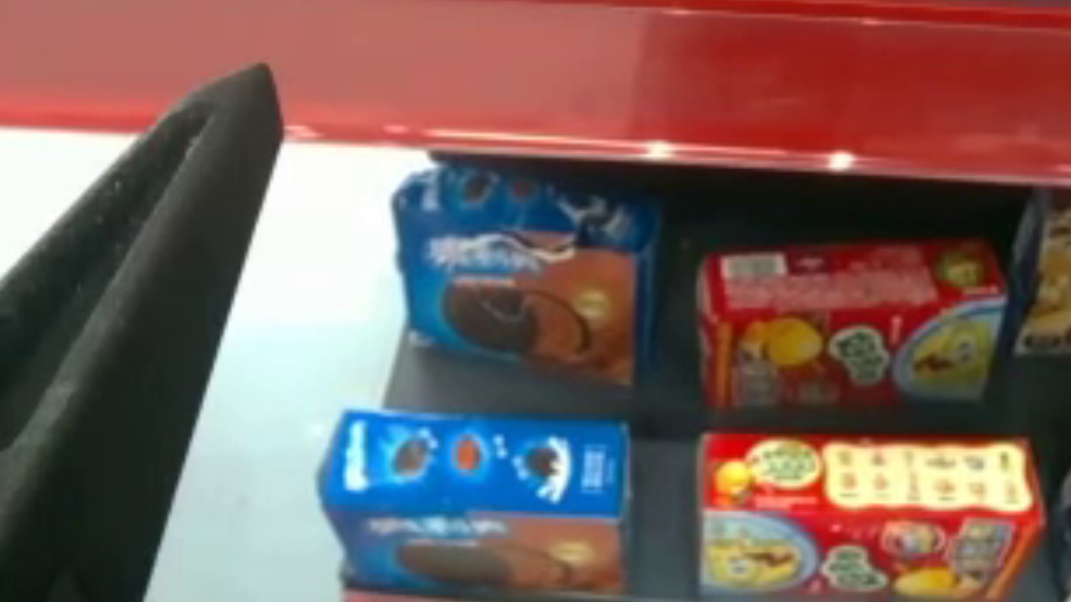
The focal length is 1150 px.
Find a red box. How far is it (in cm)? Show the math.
Location: (848, 516)
Endpoints: (703, 513), (1039, 520)
Size in the image = sqrt((1039 - 703)**2 + (520 - 513)**2) = 336 px
Physical size ~ 14.4 cm
Depth = focal length * physical size / size in the image = 1150 * 14.4 / 336 = 49.3 cm
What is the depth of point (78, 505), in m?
0.082
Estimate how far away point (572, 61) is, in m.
0.253
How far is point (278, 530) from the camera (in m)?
1.094
